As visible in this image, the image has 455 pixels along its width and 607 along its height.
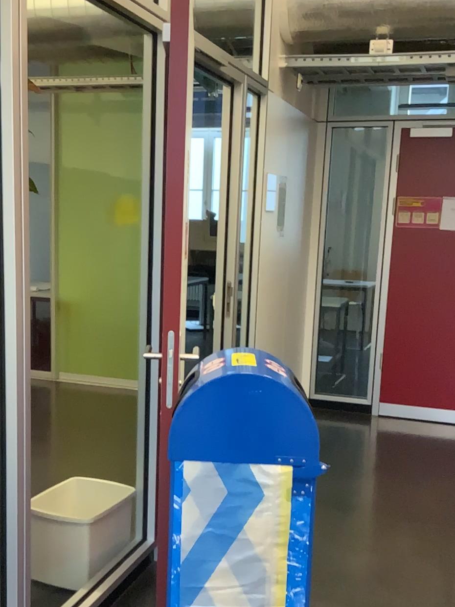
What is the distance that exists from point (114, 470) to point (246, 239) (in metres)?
1.84

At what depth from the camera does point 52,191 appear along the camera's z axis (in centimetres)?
289

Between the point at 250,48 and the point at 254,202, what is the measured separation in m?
0.84

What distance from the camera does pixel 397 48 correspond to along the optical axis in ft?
14.8

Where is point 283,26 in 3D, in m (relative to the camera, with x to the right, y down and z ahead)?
(0.31, -1.56, 4.55)

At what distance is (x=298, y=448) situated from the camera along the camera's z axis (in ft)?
6.22

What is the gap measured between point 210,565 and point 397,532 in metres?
1.97

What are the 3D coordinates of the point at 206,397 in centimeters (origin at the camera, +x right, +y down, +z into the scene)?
(-5, 23, 191)

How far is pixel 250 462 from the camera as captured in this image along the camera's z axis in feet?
6.27

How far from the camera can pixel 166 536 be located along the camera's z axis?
199 cm

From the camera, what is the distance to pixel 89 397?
9.80ft

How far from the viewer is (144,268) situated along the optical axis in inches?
121

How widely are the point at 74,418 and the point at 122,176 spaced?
0.95 metres

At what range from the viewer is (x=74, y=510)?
8.69 feet

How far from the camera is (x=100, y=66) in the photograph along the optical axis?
293 centimetres

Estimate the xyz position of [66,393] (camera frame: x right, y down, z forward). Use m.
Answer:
(-0.61, 0.34, 2.92)
